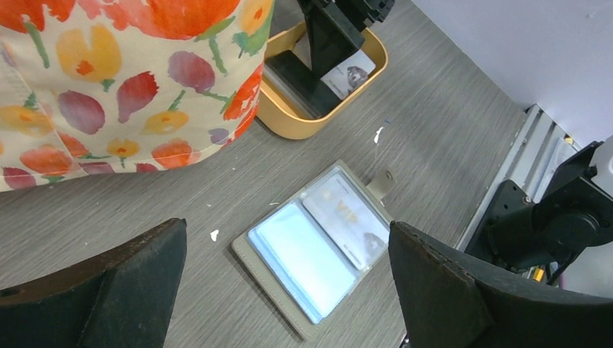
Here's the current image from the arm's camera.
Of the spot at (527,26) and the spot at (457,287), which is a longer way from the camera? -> The spot at (527,26).
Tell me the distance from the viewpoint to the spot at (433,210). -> 0.417 m.
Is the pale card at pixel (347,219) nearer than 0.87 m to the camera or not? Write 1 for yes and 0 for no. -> 1
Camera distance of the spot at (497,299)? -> 0.071 m.
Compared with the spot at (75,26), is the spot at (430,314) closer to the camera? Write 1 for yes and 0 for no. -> 1
